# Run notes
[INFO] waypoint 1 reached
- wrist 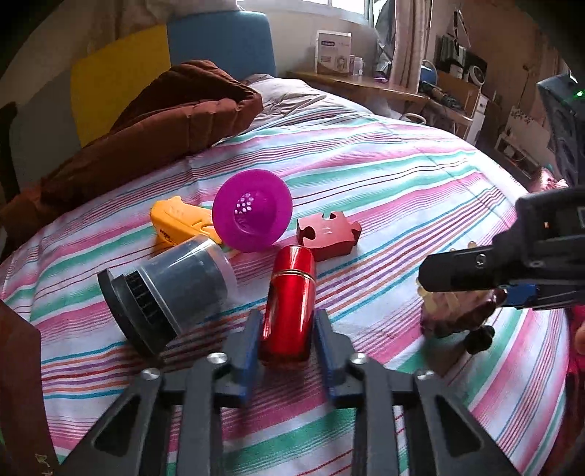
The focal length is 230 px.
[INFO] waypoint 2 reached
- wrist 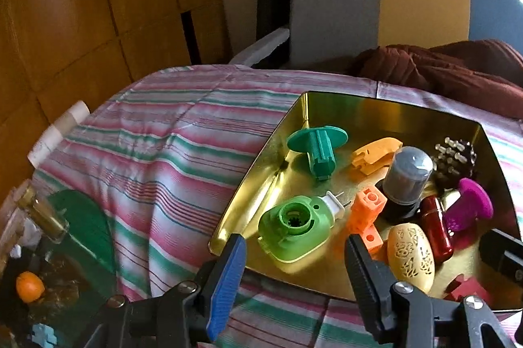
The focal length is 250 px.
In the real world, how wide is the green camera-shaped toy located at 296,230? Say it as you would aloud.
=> five centimetres
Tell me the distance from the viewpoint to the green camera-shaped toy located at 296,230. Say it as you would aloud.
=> twenty centimetres
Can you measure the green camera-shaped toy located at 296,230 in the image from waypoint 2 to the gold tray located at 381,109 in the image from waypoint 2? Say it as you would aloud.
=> twenty-three centimetres
